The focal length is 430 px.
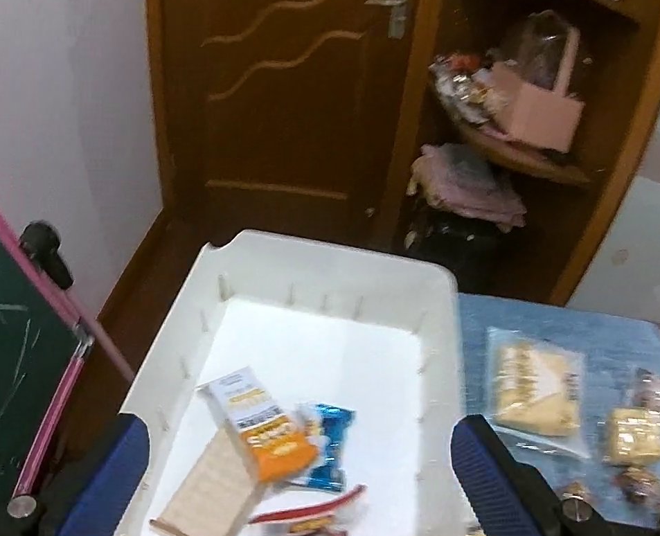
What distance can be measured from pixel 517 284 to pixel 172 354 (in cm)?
104.2

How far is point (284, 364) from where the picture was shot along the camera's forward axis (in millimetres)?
411

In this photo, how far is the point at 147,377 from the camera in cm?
29.2

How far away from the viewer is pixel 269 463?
28.9cm

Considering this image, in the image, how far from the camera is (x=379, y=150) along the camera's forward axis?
144.9 centimetres

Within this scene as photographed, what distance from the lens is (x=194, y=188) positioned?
5.169ft

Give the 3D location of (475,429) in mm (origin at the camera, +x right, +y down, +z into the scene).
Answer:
(38, 40, 99)

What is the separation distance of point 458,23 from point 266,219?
1014mm

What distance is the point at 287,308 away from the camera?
46.7 cm

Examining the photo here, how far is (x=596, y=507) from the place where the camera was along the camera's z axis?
31.4 cm

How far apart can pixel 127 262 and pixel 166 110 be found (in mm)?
558

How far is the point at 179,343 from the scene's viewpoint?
1.158 ft

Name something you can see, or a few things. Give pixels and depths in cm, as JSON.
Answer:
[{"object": "tan packet", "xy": [205, 495], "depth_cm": 28.5}, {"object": "orange oat packet", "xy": [260, 422], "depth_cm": 32.1}, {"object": "wooden shelf", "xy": [519, 155], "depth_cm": 86.0}, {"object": "white tray", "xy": [437, 322], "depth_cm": 41.6}, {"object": "blue packet", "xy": [330, 443], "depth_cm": 33.3}]

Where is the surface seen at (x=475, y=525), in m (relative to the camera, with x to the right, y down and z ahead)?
(0.126, 0.208, 0.292)

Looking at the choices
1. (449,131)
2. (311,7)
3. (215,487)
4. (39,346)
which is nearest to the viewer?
(215,487)

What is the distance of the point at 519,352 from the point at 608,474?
175 millimetres

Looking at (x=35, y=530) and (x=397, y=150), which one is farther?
(x=397, y=150)

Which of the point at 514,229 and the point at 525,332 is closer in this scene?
the point at 525,332
